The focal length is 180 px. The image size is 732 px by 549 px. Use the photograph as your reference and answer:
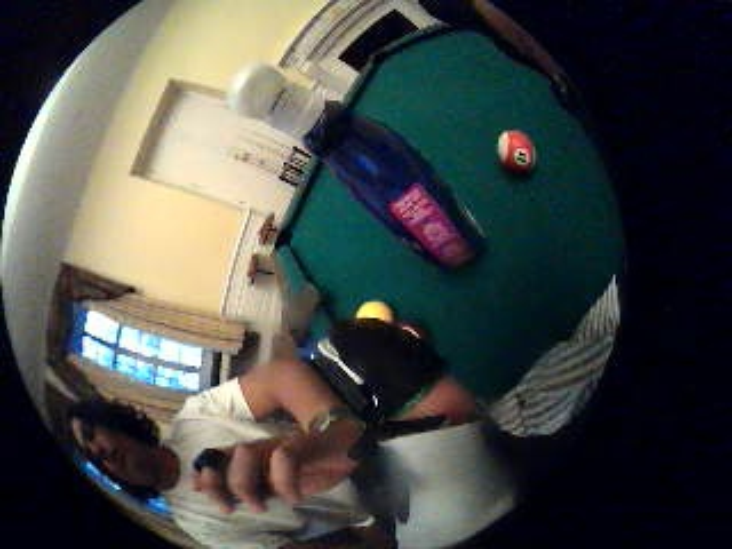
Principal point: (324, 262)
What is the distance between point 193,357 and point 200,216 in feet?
6.49

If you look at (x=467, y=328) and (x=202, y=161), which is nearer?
(x=467, y=328)

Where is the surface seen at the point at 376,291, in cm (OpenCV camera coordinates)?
(9.5, 5.3, 31.3)

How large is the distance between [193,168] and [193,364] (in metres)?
2.75

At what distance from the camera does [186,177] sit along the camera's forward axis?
6.112 feet

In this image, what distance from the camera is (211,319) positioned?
6.035 ft

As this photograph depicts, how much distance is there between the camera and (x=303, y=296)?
436 mm

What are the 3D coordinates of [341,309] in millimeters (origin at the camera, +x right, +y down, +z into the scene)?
(38, 103, 376)

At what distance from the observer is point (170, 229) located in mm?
1800

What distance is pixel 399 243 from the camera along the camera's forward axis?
296mm

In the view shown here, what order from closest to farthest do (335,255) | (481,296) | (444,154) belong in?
(481,296)
(444,154)
(335,255)

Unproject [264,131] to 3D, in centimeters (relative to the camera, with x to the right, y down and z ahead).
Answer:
(-88.0, -192.4, 213.2)

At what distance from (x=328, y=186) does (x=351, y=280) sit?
1.270 feet

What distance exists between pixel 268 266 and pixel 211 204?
1.19 m

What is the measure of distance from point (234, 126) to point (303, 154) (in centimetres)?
111.2

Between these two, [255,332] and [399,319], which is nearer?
[399,319]

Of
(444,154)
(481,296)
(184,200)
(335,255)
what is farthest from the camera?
(184,200)

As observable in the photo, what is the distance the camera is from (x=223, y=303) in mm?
2121

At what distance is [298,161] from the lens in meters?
2.36

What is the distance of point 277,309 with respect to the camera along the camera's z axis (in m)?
2.51

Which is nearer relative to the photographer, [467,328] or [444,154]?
[467,328]

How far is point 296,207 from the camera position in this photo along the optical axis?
767 millimetres

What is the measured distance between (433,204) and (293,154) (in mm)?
2715
